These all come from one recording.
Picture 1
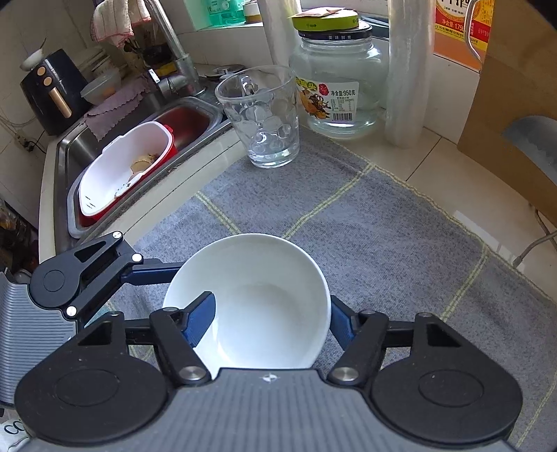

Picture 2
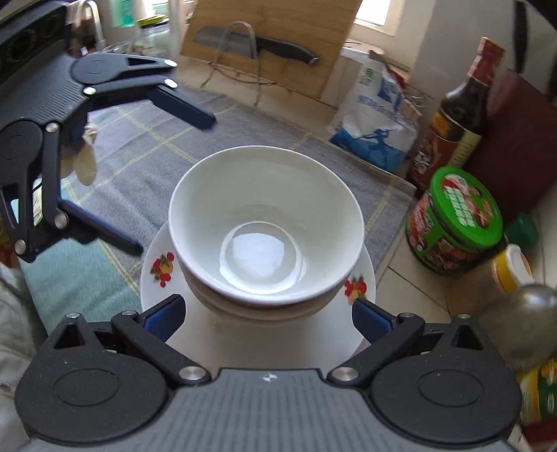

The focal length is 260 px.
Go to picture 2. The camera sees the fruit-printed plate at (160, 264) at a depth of 201 millimeters.
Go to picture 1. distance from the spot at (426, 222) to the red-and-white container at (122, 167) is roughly 533 millimeters
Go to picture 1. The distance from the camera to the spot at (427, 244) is 194 millimeters.
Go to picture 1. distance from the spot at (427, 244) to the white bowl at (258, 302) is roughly 151 millimeters
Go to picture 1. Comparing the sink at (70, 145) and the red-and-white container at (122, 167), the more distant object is the sink.
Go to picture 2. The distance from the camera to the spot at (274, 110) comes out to 412 millimeters.
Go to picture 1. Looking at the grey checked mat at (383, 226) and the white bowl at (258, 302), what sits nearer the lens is the white bowl.
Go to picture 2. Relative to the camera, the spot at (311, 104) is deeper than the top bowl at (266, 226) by 295 millimeters.
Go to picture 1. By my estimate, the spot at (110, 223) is 305 millimeters from the camera.
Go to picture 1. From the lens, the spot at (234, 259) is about 172 millimeters away.
